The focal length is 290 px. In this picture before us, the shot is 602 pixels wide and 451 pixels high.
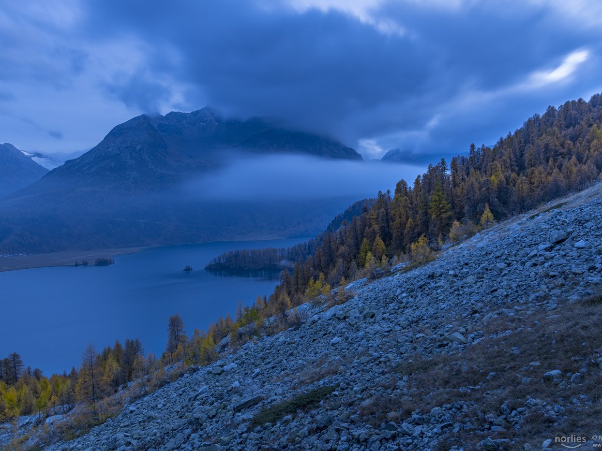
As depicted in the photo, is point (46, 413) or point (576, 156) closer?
point (46, 413)

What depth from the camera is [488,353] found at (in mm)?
10945

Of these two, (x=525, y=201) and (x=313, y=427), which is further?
(x=525, y=201)

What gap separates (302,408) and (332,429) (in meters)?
2.84

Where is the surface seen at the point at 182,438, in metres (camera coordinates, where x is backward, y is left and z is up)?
(-13.93, 5.69, -10.24)

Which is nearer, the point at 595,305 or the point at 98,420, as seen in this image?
the point at 595,305

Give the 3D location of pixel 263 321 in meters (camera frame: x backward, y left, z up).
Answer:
(-41.40, 5.39, -13.72)

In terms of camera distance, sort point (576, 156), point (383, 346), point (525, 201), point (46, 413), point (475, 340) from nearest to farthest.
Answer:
1. point (475, 340)
2. point (383, 346)
3. point (46, 413)
4. point (525, 201)
5. point (576, 156)

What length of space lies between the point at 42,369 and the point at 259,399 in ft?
317

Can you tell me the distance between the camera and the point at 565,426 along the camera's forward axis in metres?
6.19

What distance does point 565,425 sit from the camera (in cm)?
622

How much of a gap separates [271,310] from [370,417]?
159 ft

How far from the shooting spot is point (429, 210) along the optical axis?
68240 millimetres

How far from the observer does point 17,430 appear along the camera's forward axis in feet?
140

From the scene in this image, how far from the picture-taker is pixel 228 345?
1604 inches

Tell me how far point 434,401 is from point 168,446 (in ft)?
40.7

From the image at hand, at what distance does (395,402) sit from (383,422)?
121cm

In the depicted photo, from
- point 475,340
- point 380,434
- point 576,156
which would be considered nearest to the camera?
point 380,434

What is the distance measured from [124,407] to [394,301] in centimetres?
2620

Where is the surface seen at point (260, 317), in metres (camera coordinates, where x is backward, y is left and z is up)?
(-46.73, 6.47, -14.79)

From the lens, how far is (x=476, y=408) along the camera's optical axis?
26.5 ft

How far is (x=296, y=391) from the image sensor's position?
14619 mm

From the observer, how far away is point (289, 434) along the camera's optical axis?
10438 millimetres
